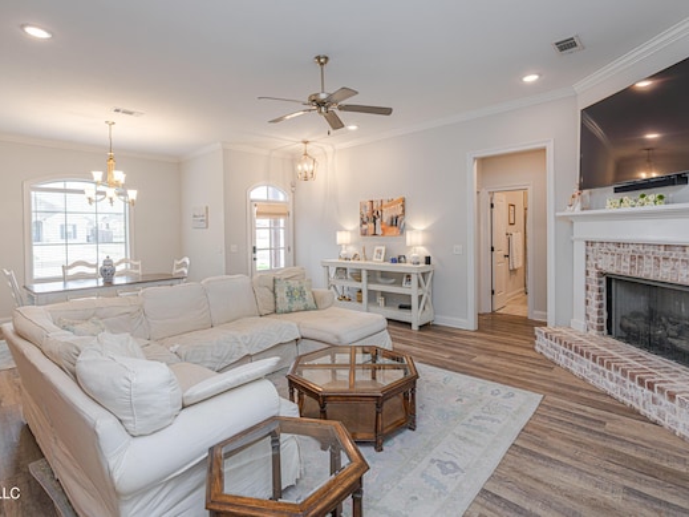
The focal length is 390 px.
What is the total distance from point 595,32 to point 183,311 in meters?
4.24

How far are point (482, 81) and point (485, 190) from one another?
99.1 inches

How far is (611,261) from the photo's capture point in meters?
3.78

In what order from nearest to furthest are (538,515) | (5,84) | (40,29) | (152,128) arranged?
(538,515) → (40,29) → (5,84) → (152,128)

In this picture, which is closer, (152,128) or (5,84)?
(5,84)

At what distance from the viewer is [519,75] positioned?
3906mm

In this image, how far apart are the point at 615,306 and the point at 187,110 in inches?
207

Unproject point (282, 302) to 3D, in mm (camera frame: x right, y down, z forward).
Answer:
(-696, 488, 4278)

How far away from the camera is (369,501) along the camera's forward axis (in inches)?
75.7

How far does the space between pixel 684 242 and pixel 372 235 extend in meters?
3.89

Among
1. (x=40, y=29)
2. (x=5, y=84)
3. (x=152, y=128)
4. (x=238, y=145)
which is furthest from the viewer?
(x=238, y=145)

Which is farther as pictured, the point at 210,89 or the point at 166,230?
the point at 166,230

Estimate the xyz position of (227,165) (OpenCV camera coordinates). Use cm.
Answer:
(-197, -156, 645)

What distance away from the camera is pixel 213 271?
265 inches

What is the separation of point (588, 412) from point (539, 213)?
145 inches

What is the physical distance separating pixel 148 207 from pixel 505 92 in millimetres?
6219

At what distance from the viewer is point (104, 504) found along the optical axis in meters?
1.55

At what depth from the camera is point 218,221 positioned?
654 cm

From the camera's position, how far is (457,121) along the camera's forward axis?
5.22 m

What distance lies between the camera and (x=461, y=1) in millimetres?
2646

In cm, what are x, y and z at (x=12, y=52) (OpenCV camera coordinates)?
(-278, -172, 318)

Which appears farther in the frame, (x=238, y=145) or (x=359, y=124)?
(x=238, y=145)

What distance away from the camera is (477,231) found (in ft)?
19.0
